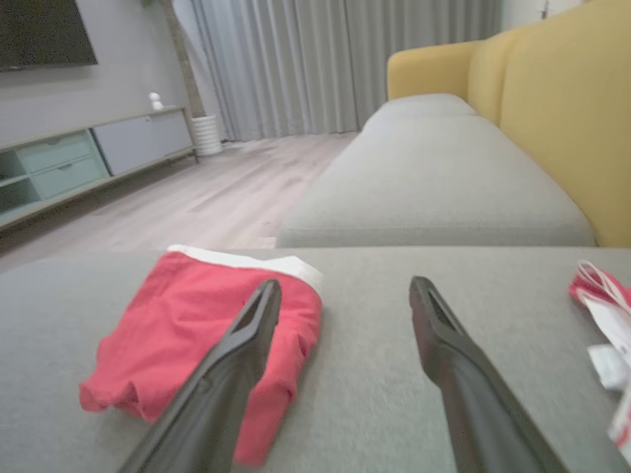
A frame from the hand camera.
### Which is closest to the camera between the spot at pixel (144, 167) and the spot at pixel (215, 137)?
The spot at pixel (144, 167).

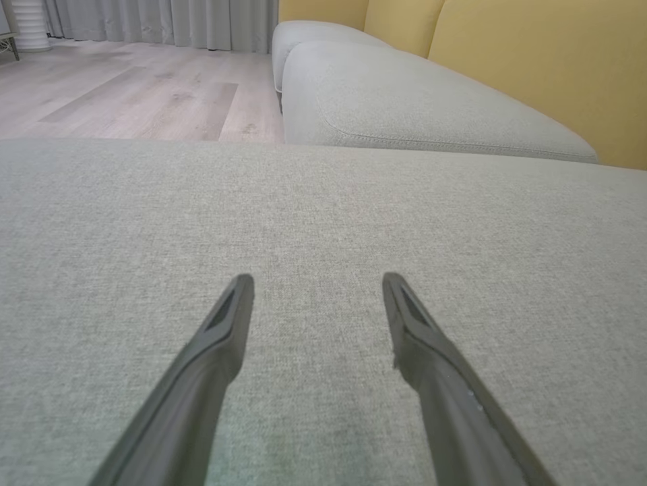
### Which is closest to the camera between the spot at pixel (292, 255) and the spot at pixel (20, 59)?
The spot at pixel (292, 255).

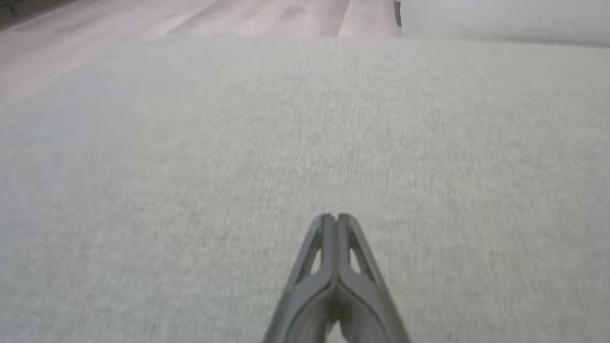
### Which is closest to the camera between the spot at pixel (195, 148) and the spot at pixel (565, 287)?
The spot at pixel (565, 287).

